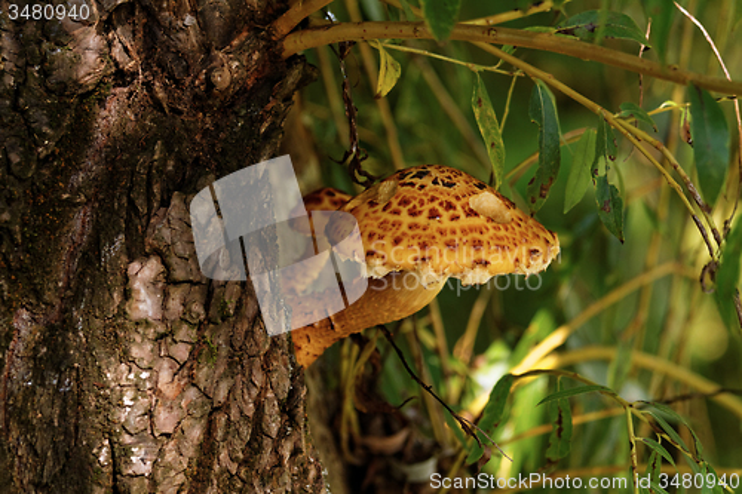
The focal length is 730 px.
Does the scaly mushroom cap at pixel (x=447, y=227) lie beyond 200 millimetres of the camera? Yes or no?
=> yes
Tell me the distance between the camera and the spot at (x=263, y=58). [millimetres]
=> 398 millimetres
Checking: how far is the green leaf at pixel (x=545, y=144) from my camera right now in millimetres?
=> 394 millimetres
